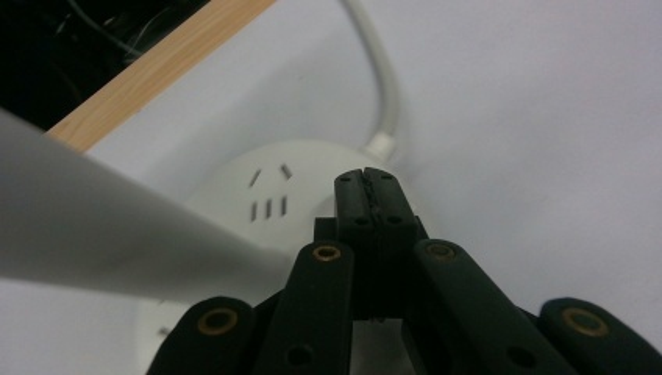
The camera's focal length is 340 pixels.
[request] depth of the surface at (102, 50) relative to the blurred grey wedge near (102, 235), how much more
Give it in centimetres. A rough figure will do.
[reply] about 138 cm
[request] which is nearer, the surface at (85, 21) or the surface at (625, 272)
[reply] the surface at (625, 272)
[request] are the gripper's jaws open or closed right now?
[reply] closed, or very nearly
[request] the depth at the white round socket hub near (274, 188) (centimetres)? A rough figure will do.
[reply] about 13 cm
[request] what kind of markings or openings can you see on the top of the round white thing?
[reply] it has a group of dark narrow slots, two of them slanted and three straight.
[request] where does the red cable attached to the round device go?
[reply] the cable is white, not red, and it runs up out of the top of view
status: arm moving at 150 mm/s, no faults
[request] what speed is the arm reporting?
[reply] 150 mm/s
